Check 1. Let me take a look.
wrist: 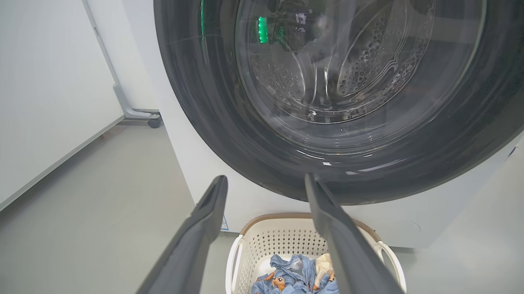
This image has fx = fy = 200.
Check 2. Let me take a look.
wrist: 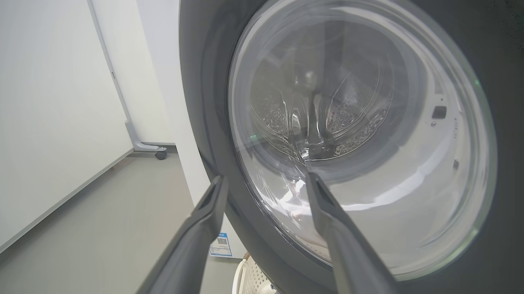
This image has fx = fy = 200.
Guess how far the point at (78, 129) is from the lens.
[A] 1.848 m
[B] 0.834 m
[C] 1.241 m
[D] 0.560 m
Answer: B
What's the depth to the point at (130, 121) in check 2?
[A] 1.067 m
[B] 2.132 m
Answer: A
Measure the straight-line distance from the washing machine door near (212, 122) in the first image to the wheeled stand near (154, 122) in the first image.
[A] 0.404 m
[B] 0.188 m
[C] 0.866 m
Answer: C
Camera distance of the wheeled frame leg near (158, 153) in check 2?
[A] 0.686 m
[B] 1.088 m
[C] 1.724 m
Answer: B
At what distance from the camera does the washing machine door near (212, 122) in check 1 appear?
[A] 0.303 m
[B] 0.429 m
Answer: A
